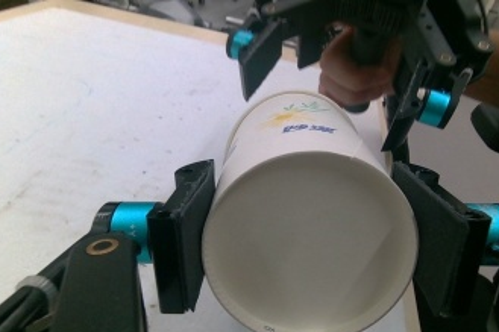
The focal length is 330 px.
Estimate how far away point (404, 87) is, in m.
0.188
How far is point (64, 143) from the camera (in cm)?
26.6
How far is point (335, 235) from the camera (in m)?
0.081
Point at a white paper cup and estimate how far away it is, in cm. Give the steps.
Location: (310, 243)
Endpoints: (211, 287), (380, 167)
Size in pixels = sqrt((380 - 211)^2 + (287 - 167)^2) = 207 px
Physical size: about 5.2 cm
Distance from the camera = focal length * physical size / size in pixels = 330 * 5.2 / 207 = 8.3 cm
